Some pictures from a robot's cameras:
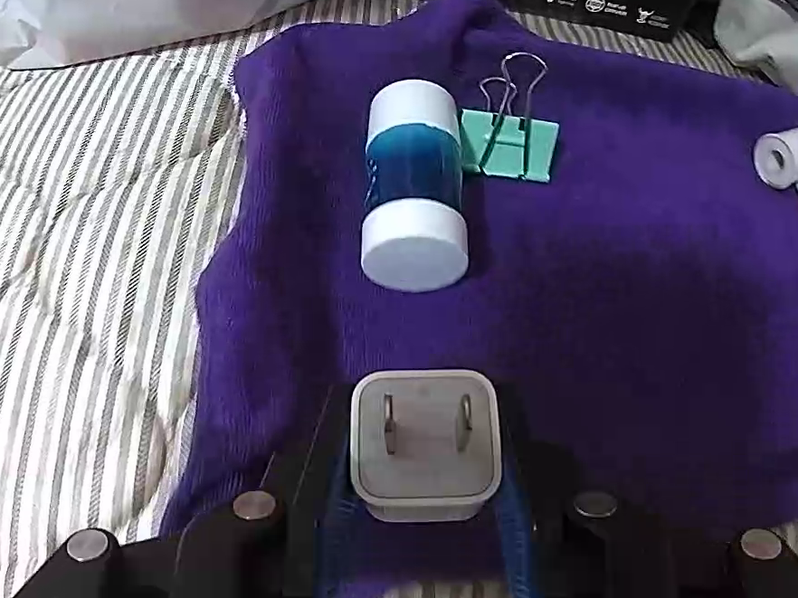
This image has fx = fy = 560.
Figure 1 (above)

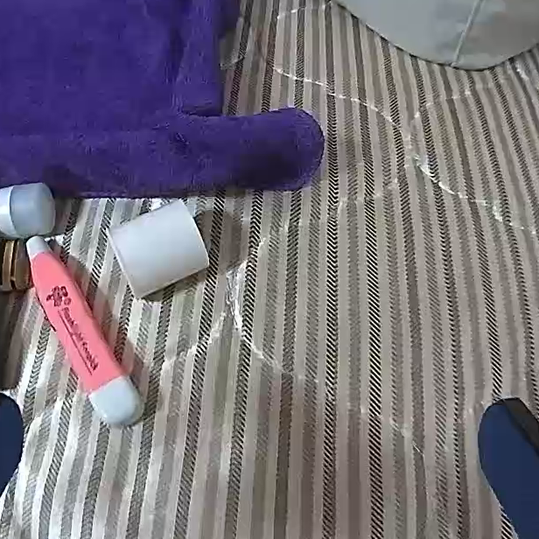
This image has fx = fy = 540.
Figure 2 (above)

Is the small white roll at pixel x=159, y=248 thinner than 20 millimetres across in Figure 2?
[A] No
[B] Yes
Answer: [A] No
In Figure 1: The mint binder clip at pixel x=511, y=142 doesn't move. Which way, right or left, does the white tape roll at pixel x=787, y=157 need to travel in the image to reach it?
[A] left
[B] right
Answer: [A] left
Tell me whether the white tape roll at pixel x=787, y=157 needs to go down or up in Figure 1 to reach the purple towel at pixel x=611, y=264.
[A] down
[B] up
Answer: [A] down
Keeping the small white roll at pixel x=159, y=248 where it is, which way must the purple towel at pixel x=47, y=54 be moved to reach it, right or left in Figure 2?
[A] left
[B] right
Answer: [B] right
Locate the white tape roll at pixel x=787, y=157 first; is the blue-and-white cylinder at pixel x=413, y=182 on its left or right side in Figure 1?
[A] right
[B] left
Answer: [B] left
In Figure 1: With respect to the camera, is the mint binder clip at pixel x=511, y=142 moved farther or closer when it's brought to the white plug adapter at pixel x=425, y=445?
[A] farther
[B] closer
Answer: [B] closer
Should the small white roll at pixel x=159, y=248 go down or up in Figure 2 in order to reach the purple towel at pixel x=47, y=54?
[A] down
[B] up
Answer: [B] up
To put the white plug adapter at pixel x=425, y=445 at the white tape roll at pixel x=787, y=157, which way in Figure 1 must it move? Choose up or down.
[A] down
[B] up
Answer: [B] up
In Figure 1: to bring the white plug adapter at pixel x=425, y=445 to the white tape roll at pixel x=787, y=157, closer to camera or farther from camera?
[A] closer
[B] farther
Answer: [B] farther
